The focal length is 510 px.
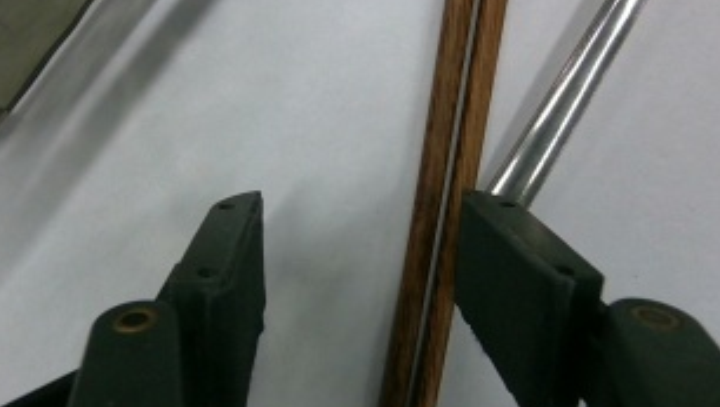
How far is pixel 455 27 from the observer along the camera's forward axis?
118 millimetres

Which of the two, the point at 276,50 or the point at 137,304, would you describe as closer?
the point at 137,304

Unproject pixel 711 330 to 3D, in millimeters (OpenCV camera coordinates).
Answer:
(79, 29, 122)

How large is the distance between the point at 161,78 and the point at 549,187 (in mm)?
94

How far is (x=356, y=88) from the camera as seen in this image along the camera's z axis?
119 mm

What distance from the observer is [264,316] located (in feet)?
0.38

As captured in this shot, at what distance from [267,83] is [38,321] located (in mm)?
78

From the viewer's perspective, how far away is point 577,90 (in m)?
0.12

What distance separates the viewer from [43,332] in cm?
11.4

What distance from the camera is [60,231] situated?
0.11m

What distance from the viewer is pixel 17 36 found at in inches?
3.88

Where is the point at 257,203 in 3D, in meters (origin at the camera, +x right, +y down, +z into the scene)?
(-0.019, 0.000, 0.093)

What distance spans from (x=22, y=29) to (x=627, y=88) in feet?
0.44

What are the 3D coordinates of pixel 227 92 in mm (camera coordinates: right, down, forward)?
(-31, -26, 117)

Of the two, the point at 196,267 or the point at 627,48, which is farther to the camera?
the point at 627,48

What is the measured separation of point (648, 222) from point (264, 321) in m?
0.09

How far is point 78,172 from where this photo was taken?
4.52 inches

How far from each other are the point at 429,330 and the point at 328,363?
0.02 metres

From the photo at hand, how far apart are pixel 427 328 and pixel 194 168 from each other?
2.57 inches

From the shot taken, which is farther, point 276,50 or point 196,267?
point 276,50

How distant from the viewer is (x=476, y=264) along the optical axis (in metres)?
0.09
